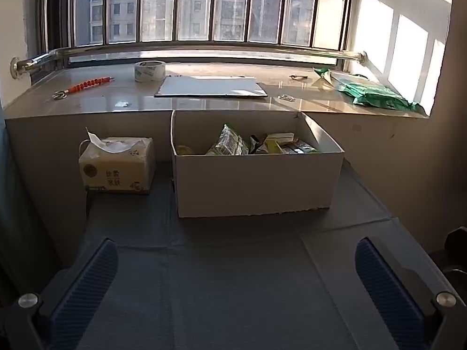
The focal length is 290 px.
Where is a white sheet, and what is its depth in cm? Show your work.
Position in the image: (210, 87)
Edges: (159, 86), (262, 88)
Apparent span = √((262 − 159)² + (88 − 86)²) = 103 px
Physical span ≈ 27.7 cm
Distance = focal length × physical span / apparent span = 290 × 27.7 / 103 = 78.0 cm
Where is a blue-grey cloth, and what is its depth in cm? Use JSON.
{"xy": [244, 299], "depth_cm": 34.1}
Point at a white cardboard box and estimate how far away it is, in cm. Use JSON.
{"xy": [255, 183], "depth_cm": 46.6}
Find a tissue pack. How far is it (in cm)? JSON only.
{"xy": [117, 169], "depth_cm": 49.0}
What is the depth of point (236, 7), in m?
0.926
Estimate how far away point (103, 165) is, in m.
0.483
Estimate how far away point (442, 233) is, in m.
1.034
